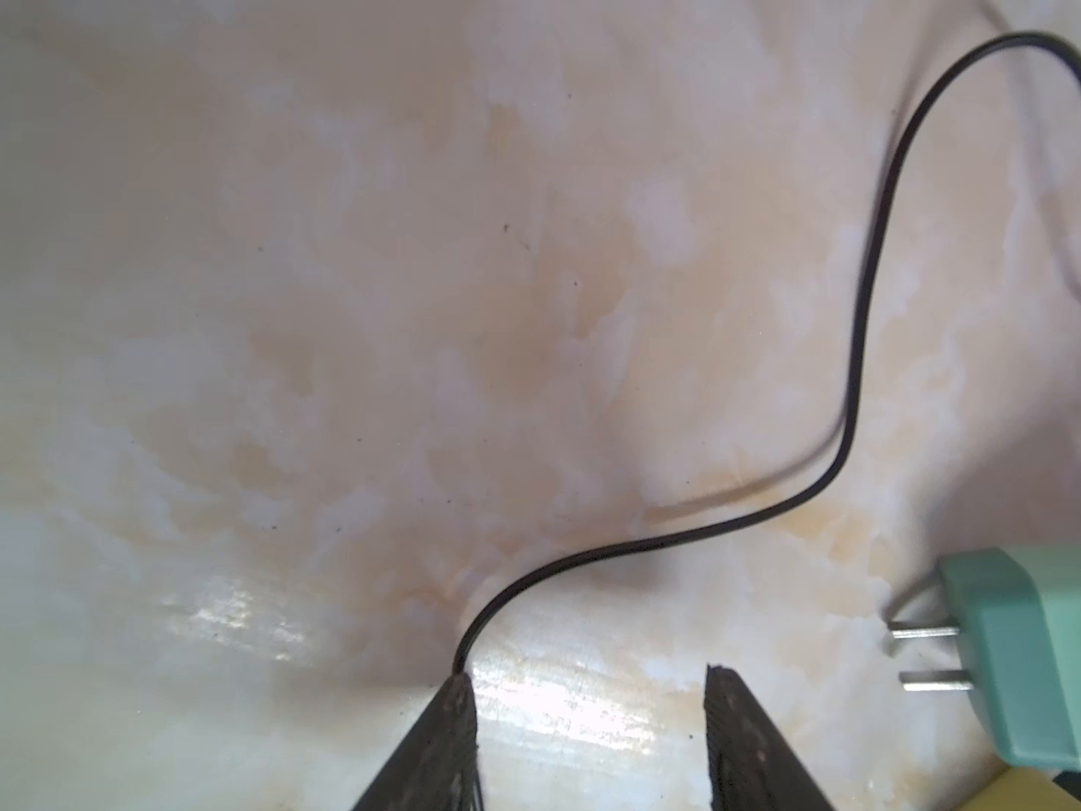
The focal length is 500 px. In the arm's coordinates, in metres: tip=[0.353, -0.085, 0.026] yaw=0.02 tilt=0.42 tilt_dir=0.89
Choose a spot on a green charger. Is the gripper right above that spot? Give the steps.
Green charger: at (1049, 609)
Where the gripper would land: (565, 665)
Offset right in the image ≈ 0.103 m
Offset up in the image ≈ 0.010 m
Image right, in the arm's axes = (cos(yaw), sin(yaw)) = (cos(0.02), sin(0.02)) = (1.000, 0.020)
Image up, in the arm's axes = (-sin(yaw), cos(yaw)) = (-0.020, 1.000)
Move = offset right · image right + offset up · image up = 0.103 · (1.000, 0.020) + 0.010 · (-0.020, 1.000) = (0.103, 0.012) m
Goal = tip + move = (0.353, -0.085) + (0.103, 0.012) = (0.456, -0.073) m
Distance to move = √(0.103² + 0.012²) = 0.104 m
Lined up (within 0.02 m)? 0.104 ≥ 0.02, so no
